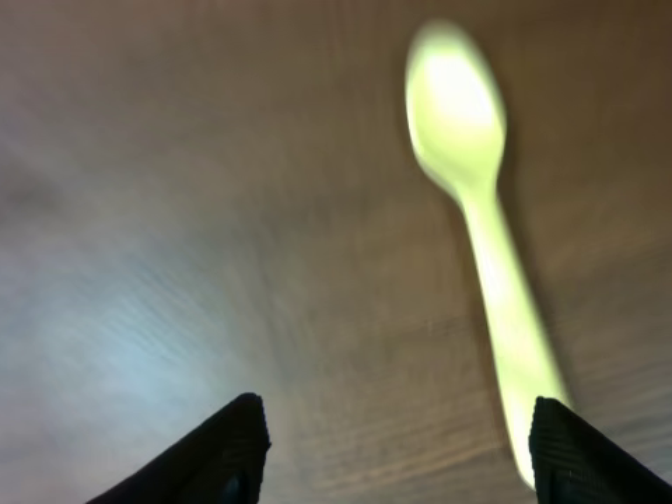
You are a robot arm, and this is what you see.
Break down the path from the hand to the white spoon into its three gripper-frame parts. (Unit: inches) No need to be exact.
Right by 1 inch, up by 2 inches, forward by 4 inches.
